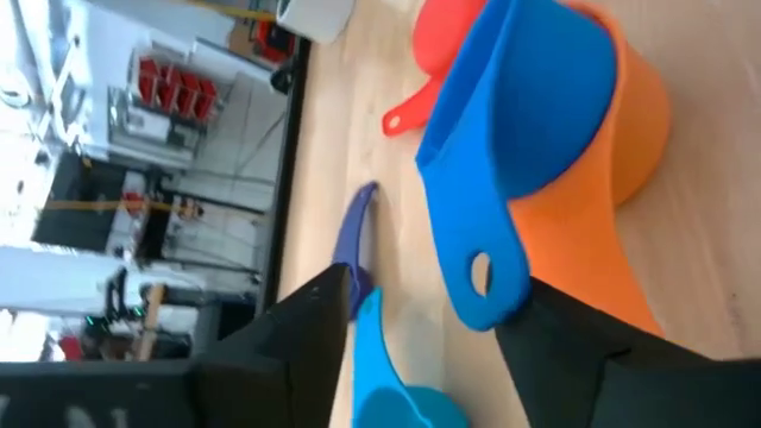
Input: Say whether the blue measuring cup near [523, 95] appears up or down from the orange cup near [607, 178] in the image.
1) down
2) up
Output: 2
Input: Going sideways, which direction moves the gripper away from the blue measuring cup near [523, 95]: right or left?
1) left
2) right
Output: 1
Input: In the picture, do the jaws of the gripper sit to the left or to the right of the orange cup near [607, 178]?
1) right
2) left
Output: 2
